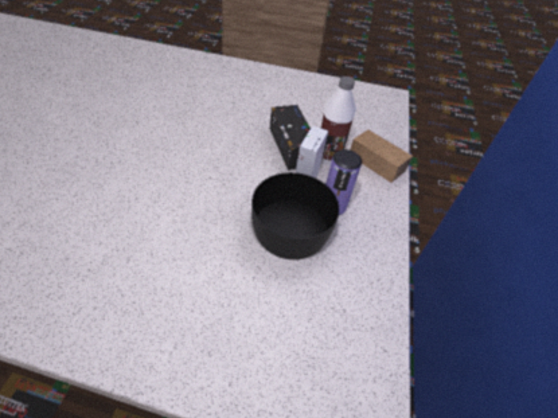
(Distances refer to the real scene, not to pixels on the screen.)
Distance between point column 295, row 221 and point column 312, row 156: 12.9 cm
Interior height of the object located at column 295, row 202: 7.2 cm
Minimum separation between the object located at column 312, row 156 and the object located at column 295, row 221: 1.9 cm
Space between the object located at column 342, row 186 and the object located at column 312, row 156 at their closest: 3.2 cm
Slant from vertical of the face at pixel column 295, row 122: 90°
